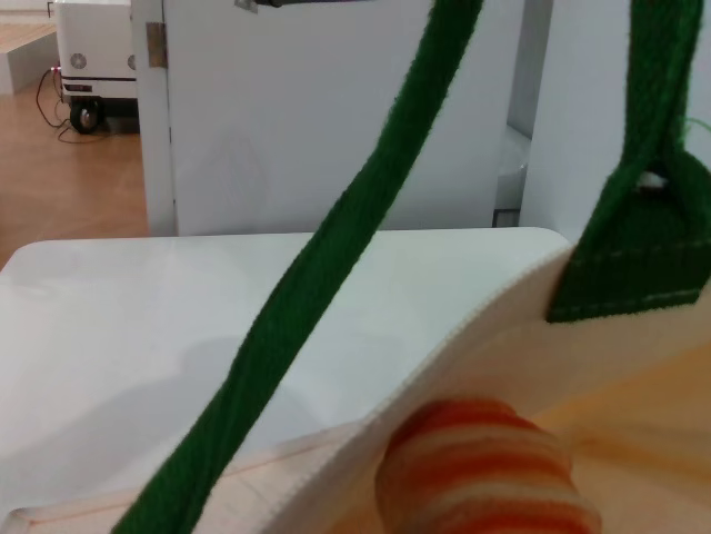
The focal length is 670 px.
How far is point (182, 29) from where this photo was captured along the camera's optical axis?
601mm

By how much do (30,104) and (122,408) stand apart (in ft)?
8.805

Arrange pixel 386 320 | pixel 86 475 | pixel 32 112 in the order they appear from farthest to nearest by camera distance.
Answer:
pixel 32 112 > pixel 386 320 > pixel 86 475

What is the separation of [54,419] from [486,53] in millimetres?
521

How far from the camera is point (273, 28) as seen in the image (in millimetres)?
622

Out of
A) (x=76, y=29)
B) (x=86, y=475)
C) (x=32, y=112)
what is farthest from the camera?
(x=32, y=112)

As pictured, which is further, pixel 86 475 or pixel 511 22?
pixel 511 22

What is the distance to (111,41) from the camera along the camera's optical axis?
2.045 metres

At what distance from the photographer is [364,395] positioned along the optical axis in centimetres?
45.3

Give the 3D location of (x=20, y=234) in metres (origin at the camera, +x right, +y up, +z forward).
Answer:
(-0.880, 0.088, 1.746)

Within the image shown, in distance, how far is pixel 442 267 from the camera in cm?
63.9

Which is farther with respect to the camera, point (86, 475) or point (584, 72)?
point (584, 72)

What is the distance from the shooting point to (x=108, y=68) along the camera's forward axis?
2080 mm

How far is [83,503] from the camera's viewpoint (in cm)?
35.4

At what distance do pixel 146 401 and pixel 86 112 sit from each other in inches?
84.13

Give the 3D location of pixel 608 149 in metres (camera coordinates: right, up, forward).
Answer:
(0.243, 0.118, 0.672)

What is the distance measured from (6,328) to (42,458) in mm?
160

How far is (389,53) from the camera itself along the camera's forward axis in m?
0.661

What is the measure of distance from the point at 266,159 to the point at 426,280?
0.207 meters

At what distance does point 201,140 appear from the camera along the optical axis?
0.651 metres

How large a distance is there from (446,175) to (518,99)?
0.497 feet

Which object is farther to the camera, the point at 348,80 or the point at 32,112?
the point at 32,112

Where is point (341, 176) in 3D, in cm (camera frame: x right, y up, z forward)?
(-2.2, 9.7, 70.4)
